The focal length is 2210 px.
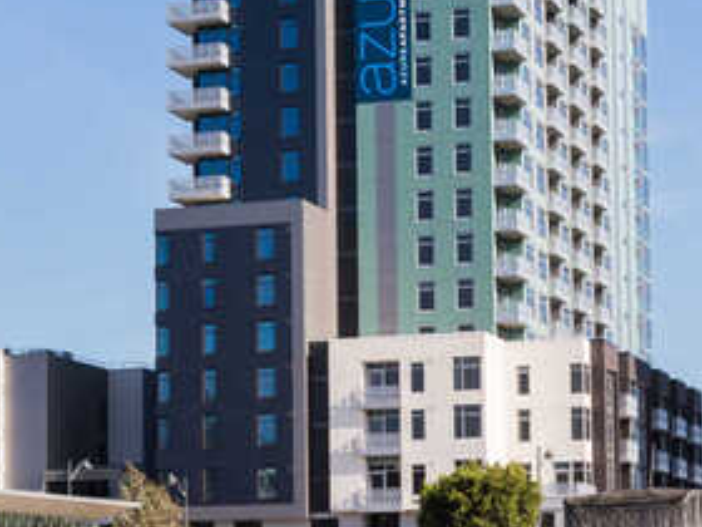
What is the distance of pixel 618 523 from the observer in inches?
2662

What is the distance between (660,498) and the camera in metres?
67.6

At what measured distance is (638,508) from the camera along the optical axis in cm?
6773

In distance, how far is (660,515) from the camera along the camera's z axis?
2654 inches
